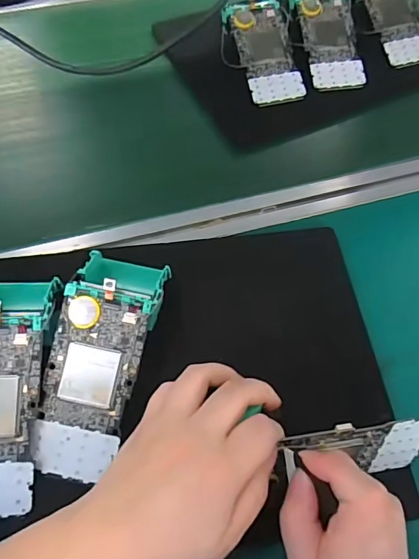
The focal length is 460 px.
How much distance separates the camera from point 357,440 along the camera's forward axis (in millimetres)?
294

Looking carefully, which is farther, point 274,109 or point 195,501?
point 274,109

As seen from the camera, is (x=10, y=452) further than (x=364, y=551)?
Yes

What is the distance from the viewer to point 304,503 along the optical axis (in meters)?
0.263

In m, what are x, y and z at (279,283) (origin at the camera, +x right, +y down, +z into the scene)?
(0.064, 0.003, 0.418)

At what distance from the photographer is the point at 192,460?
250mm

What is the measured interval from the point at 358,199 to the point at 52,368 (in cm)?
34.2

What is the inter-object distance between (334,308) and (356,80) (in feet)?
1.019

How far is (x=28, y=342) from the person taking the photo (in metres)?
0.335

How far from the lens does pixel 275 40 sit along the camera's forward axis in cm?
54.5

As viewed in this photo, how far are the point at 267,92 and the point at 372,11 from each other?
191mm

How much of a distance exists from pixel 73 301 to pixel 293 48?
1.356ft

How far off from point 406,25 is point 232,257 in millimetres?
408

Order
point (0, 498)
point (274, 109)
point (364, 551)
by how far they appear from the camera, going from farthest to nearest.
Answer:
point (274, 109), point (0, 498), point (364, 551)

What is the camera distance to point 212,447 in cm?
25.5

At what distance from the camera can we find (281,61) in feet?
1.774

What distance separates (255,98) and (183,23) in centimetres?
16.6

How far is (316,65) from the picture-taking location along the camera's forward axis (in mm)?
548

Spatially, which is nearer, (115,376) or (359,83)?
(115,376)

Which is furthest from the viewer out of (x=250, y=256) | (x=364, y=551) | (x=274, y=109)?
(x=274, y=109)

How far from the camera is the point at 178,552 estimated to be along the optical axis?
0.230 meters

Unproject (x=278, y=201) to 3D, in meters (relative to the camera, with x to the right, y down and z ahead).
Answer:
(0.073, -0.082, 0.477)

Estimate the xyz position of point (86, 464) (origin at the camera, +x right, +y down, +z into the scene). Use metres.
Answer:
(-0.088, 0.132, 0.330)
